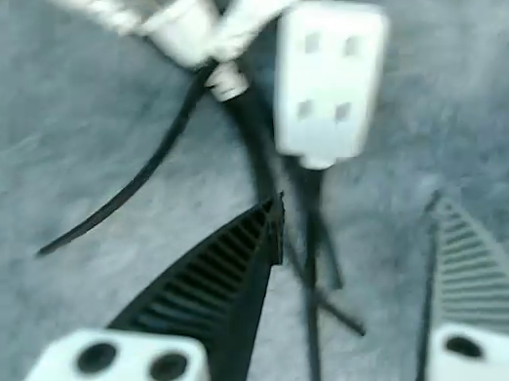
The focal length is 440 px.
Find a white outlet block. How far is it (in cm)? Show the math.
Pixel: (332, 41)
Edge pixels: (324, 168), (336, 1)
Span in the image = sqrt((336 - 324)^2 + (168 - 1)^2) = 167 px
Actual span ≈ 6.3 cm
Depth = focal length * actual span / span in the image = 440 * 6.3 / 167 = 16.6 cm
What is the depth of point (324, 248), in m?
0.191
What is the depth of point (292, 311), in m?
0.203
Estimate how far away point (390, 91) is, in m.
0.168
